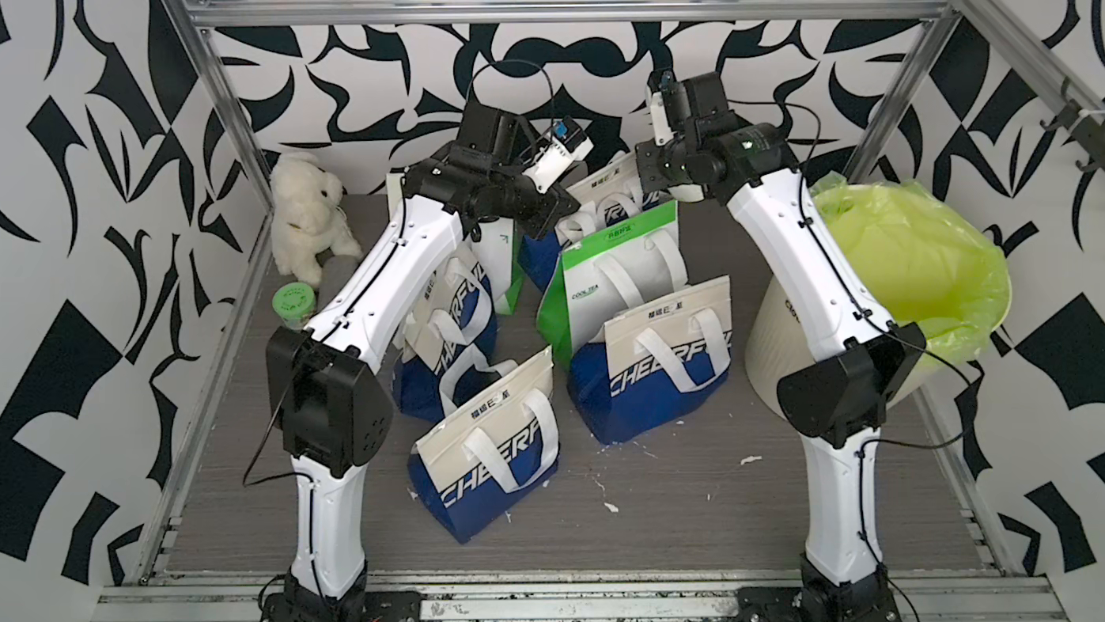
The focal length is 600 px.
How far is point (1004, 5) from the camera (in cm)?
87.3
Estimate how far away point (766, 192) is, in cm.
58.0
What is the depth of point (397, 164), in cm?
122.1
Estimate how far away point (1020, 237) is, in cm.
82.7
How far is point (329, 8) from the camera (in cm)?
96.6
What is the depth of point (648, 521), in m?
0.840
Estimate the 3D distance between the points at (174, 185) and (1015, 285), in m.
1.202
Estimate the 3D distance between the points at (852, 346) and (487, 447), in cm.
39.6
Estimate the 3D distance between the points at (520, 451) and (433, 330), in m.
0.190
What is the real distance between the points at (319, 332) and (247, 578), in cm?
50.3
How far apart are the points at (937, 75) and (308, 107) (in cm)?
111.5
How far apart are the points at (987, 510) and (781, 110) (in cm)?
73.1
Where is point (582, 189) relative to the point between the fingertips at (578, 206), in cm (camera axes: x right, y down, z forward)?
0.4, -2.2, -1.8
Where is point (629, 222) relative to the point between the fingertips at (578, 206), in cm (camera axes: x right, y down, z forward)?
7.2, 2.2, 0.7
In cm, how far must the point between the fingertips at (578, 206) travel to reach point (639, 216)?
9.0
